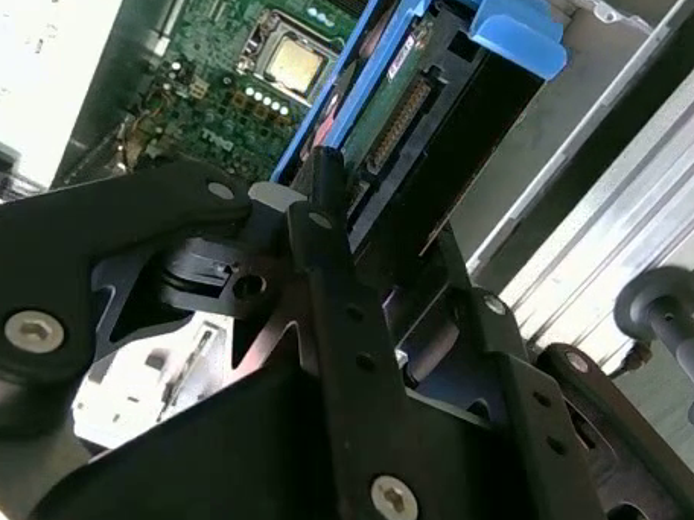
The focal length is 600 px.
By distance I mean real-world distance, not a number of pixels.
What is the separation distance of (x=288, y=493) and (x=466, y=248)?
1.063 feet

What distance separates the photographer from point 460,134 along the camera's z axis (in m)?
0.13

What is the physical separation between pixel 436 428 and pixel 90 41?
11.38 inches

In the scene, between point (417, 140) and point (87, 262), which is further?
point (417, 140)

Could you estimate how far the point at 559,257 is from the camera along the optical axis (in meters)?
0.56

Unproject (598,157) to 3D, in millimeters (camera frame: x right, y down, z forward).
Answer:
(133, -54, 320)

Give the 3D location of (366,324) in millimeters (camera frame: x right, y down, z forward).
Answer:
(3, 10, 92)

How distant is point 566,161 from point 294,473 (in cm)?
29.2

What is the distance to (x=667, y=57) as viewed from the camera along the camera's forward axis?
29.5 cm

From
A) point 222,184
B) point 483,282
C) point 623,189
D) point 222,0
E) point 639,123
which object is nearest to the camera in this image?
point 222,184

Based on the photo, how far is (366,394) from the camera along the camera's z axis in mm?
78

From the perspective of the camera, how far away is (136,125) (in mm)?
466

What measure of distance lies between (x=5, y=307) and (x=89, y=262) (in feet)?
0.05

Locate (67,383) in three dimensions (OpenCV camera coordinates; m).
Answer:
(-0.031, 0.014, 0.065)

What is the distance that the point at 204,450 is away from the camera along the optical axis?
0.224 feet

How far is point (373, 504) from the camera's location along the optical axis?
0.06 meters

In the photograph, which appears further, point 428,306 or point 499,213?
point 499,213

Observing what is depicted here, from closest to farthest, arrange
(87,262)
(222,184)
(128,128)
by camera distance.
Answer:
(87,262) → (222,184) → (128,128)

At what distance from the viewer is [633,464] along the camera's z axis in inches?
4.04

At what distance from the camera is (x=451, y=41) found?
0.13 metres

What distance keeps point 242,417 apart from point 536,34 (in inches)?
3.48

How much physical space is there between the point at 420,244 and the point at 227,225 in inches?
1.96

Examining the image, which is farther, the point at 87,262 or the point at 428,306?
the point at 428,306
